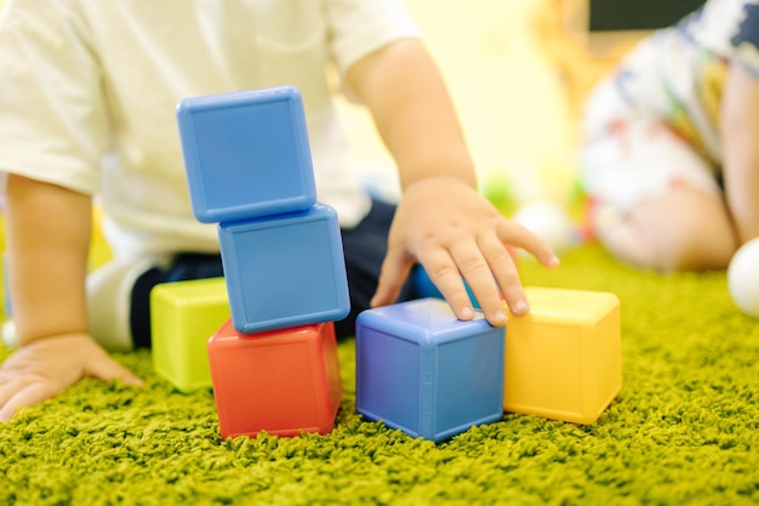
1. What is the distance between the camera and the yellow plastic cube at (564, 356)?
It's 664 mm away.
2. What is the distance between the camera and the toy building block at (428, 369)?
It's 635 mm away.
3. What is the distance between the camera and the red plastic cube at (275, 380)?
It's 657 mm away.
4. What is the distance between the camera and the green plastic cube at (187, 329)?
It's 757 mm away.
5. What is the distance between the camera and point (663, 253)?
It's 1140 mm away.
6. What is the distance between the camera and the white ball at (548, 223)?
It's 1268 mm away.
